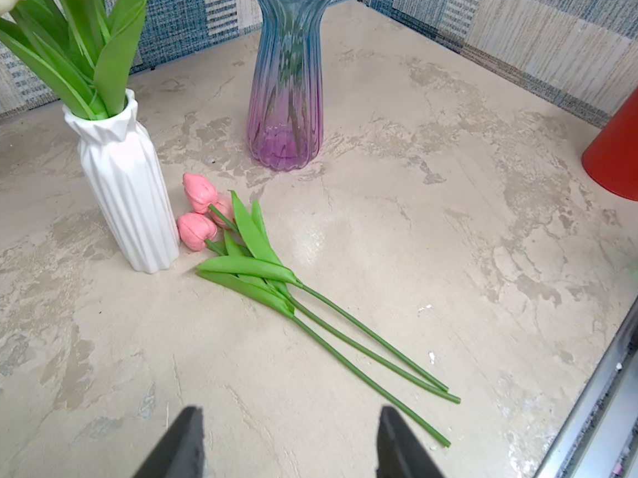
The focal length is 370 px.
If a tool sits on the right side of the white vase at pixel (117, 150) in the camera's view and pushes it sideways, will the white vase at pixel (117, 150) move away from the gripper?
yes
Is the pink tulip at pixel (198, 229) in the direction the gripper goes when it moves right in the camera image?
no
If a scanner read this picture from top to bottom, which of the stem at pixel (297, 320) or the pink tulip at pixel (198, 229) would get scanned last?
the stem
I want to add a text label beside the pink tulip at pixel (198, 229) on its side away from the gripper. Should it go to the right or left of the pink tulip at pixel (198, 229)?
left
Which is horizontally closer to the image's left edge, the white vase at pixel (117, 150) or the stem at pixel (297, 320)?
the white vase
Scanning upward from the bottom edge of the image, which of the white vase at pixel (117, 150) or the pink tulip at pixel (198, 229) do you hit last?
the white vase
